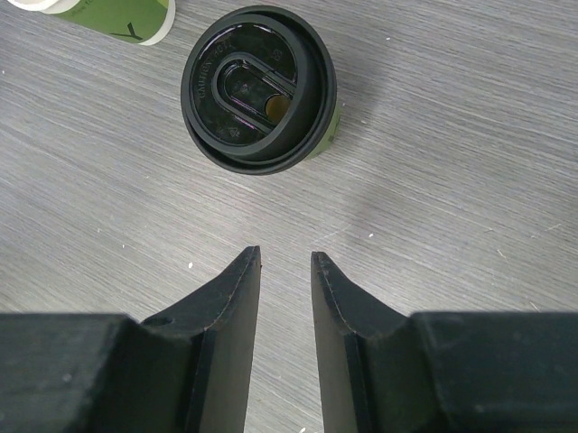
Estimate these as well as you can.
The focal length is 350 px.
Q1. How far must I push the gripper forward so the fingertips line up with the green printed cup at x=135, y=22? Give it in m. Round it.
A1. Approx. 0.22 meters.

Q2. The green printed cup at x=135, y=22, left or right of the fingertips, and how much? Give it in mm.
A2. For the green printed cup at x=135, y=22: 124 millimeters to the left.

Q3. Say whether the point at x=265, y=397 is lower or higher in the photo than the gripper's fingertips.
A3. In the photo, the point at x=265, y=397 appears lower than the gripper's fingertips.

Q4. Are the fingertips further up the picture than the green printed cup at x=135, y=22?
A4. No.

